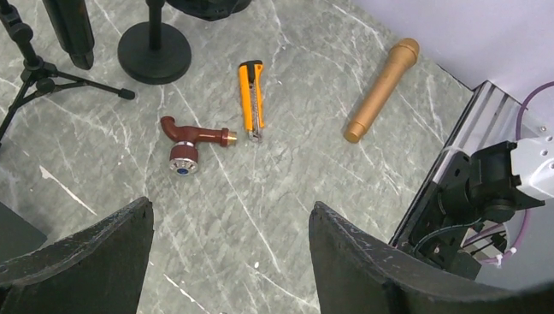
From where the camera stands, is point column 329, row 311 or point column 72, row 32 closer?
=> point column 329, row 311
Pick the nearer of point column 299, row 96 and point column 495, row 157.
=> point column 495, row 157
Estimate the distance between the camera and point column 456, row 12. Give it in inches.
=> 27
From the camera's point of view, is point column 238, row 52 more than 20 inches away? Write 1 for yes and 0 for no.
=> 1
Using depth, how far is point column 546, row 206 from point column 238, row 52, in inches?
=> 23
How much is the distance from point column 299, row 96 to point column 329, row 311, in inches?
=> 20
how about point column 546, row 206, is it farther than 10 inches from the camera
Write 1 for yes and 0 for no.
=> 1
